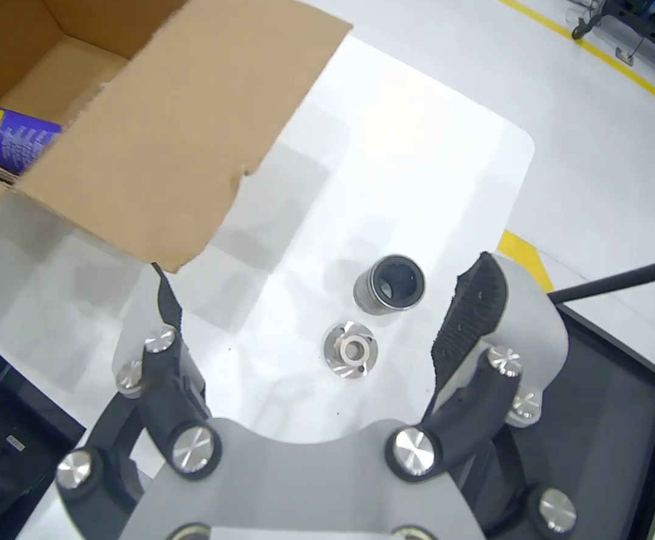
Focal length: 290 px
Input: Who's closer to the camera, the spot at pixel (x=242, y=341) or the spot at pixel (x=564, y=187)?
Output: spot at pixel (x=242, y=341)
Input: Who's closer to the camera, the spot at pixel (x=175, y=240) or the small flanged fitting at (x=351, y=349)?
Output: spot at pixel (x=175, y=240)
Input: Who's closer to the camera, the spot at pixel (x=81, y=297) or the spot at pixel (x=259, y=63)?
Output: spot at pixel (x=259, y=63)
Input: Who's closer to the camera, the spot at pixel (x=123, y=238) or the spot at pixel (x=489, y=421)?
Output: spot at pixel (x=489, y=421)
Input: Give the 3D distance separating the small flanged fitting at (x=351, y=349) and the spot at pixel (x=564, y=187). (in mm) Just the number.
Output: 1397
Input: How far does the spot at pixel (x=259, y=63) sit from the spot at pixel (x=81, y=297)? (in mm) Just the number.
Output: 294
